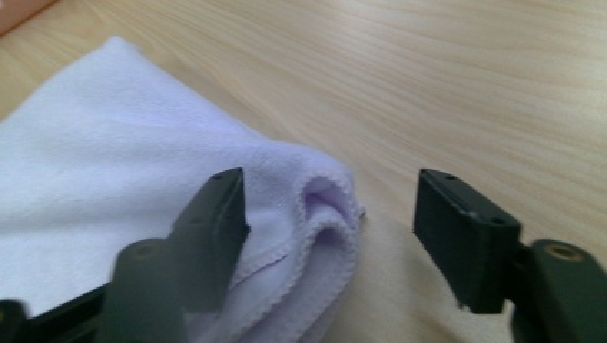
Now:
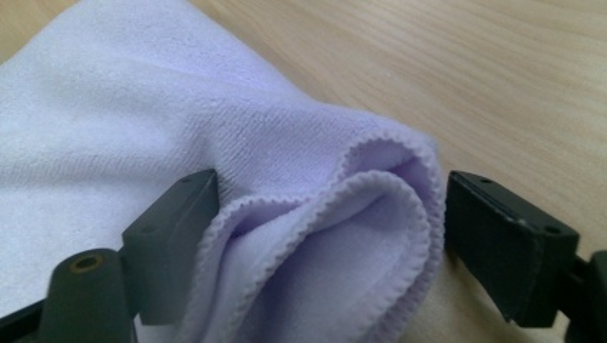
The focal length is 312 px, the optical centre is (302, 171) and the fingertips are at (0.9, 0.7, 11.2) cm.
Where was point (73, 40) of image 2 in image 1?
[59, 106]
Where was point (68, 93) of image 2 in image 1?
[55, 151]
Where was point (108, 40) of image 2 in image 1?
[89, 104]
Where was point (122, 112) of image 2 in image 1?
[103, 164]
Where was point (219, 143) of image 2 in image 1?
[185, 179]
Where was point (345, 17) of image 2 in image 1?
[292, 63]
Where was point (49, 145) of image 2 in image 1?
[38, 195]
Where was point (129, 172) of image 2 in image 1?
[107, 210]
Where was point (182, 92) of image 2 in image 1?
[154, 144]
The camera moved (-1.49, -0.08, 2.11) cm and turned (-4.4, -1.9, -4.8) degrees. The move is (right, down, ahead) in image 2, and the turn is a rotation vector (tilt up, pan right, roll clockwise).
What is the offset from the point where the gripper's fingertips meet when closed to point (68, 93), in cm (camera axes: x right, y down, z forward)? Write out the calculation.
In image 1: (55, 151)
Lens distortion: small, but there's too little parallax to triangulate reliably
Estimated depth ≈ 13.2 cm
Right of the camera = (x − centre x) × depth / focal length = (68 − 302) × 13.2 / 312 = -9.9 cm
Down from the camera = (y − centre y) × depth / focal length = (93 − 171) × 13.2 / 312 = -3.3 cm
From the fingertips = (right, down, depth) − fingertips = (-9.9, -3.3, 13.2) − (0.9, 0.7, 11.2) = (-10.8, -4.0, 2.0) cm
Between the fingers? no
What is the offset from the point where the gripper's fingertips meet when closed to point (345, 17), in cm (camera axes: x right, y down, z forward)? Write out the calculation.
In image 1: (292, 63)
Lens distortion: small
Without the rotation = (292, 63) rotated by (4.4, 1.9, 4.8) degrees = (313, 35)
Disparity in x = 313 − 345 = -32 px
Pixels from centre = 313 − 302 = 11 px
Depth = (focal length × move right − pixels from centre × move ahead) / disparity = (312 × (-1.49) − 11 × 2.11) / (-32) = (-464.88 − 23.21) / (-32) = -488.09 / (-32) = 15.3 cm
Right of the camera = (x − centre x) × depth / focal length = (345 − 302) × 15.3 / 312 = 2.1 cm
Down from the camera = (y − centre y) × depth / focal length = (17 − 171) × 15.3 / 312 = -7.6 cm
From the fingertips = (right, down, depth) − fingertips = (2.1, -7.6, 15.3) − (0.9, 0.7, 11.2) = (1.2, -8.3, 4.1) cm
Between the fingers? no
